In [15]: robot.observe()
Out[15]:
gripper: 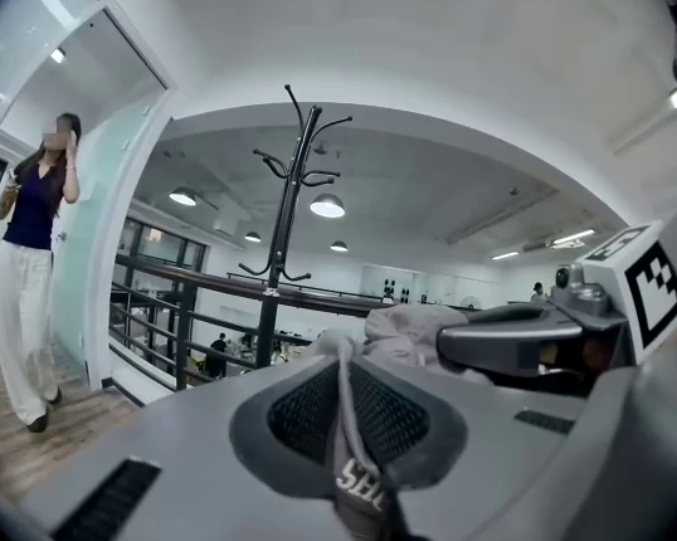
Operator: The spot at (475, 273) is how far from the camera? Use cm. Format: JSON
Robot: {"value_cm": 578}
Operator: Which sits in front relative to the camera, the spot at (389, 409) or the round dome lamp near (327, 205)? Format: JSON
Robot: {"value": "spot at (389, 409)"}
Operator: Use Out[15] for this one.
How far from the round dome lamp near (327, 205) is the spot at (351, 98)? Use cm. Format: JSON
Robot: {"value_cm": 166}
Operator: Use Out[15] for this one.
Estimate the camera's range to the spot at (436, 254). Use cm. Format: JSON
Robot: {"value_cm": 577}
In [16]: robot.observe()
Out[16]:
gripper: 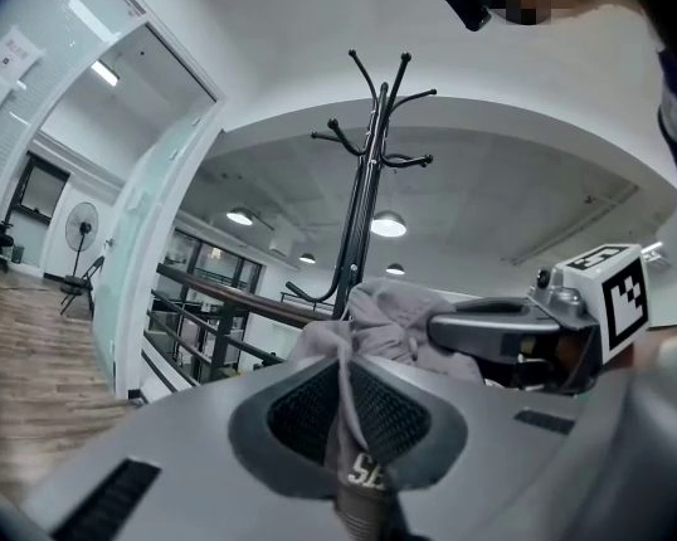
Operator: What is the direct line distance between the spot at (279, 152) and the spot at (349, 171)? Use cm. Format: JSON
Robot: {"value_cm": 122}
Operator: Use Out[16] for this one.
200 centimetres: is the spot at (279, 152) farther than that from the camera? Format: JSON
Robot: {"value": true}
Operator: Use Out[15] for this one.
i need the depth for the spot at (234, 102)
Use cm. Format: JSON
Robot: {"value_cm": 98}
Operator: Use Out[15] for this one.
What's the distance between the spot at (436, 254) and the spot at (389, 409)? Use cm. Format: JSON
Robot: {"value_cm": 653}
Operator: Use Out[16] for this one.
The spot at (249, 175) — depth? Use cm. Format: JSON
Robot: {"value_cm": 345}
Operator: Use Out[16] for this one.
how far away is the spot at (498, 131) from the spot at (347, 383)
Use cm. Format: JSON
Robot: {"value_cm": 143}
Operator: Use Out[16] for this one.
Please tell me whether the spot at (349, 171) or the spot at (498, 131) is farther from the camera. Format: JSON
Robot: {"value": "spot at (349, 171)"}
